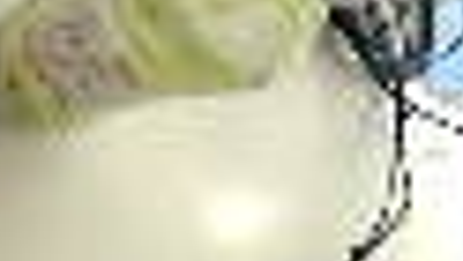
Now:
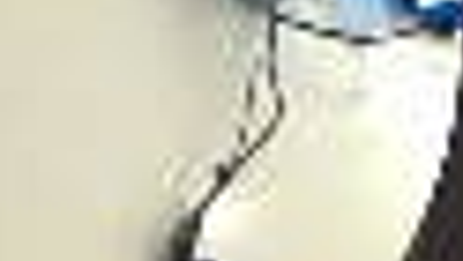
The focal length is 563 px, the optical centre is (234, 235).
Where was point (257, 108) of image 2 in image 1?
[388, 191]
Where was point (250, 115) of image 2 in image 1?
[381, 198]
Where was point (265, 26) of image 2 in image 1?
[393, 110]
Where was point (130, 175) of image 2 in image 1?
[284, 252]
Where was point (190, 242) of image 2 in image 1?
out of view
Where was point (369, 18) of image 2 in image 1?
out of view
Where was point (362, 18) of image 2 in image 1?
out of view
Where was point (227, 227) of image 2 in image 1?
out of view
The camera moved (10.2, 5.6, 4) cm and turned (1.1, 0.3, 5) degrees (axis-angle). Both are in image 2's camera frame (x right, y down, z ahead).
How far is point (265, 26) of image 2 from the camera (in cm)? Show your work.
In image 1: (393, 110)
Lens distortion: too large to triangulate
Depth ≈ 44.2 cm
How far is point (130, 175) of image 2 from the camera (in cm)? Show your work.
In image 1: (284, 252)
Lens distortion: small
Corrected for the turn = (284, 252) rotated by (-1.1, -0.3, -5) degrees = (283, 259)
Shift in x = 283 − 130 = 153 px
Pixels from centre = 283 − 234 = 49 px
Depth = (focal length × move right − pixels from centre × move ahead) ÷ shift = (563 × 10.2 − 49 × 4) ÷ 153 = (5742.6 − 196) ÷ 153 = 5546.6 ÷ 153 = 36.3 cm
